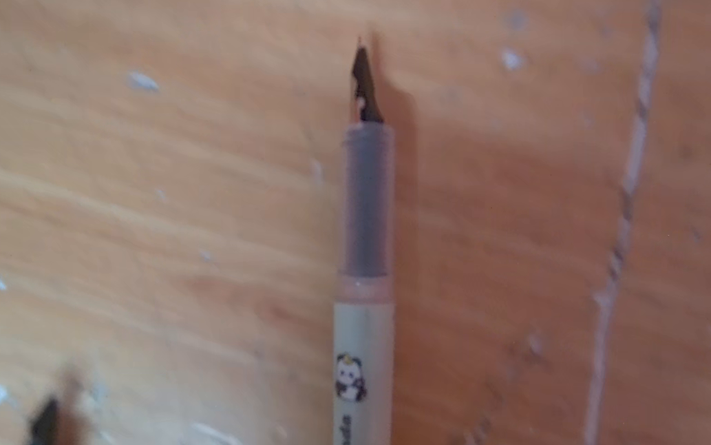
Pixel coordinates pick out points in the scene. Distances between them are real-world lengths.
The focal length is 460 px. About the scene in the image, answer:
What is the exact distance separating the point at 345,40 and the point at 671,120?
0.066 meters

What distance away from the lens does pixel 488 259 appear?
94 millimetres

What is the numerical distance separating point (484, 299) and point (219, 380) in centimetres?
5.8

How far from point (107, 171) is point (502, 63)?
0.082m

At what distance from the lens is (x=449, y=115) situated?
0.311ft

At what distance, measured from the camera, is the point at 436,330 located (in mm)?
94

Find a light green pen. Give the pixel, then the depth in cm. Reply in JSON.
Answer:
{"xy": [363, 342], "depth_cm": 8.3}

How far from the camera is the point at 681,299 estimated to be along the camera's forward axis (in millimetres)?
92

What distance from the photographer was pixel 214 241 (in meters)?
0.096

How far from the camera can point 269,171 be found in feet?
0.314

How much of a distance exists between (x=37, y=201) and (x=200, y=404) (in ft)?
0.169

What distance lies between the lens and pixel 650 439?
0.300ft

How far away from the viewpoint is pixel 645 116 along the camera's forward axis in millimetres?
93

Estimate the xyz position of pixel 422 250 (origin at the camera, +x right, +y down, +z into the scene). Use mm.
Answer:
(14, 6, 94)

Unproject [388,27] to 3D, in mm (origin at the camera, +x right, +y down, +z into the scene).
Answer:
(7, -35, 95)
